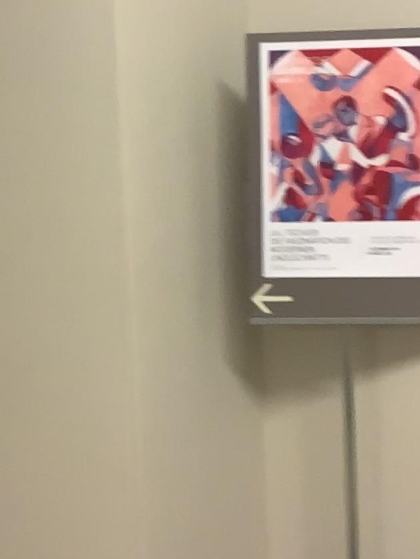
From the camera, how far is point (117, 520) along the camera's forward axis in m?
2.67

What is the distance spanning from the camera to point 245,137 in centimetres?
277

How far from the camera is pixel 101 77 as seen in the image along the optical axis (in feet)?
8.20

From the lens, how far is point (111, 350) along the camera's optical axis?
2.60 metres

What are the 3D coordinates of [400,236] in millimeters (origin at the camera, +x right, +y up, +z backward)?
(473, 108, -2666)

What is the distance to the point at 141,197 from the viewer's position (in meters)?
2.53

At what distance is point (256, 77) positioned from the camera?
2.64m

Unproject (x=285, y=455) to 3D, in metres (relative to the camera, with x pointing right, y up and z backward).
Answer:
(0.22, -0.50, -3.12)

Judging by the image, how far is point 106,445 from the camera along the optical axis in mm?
2659

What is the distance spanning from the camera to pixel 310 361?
9.97ft

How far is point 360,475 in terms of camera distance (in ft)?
9.89
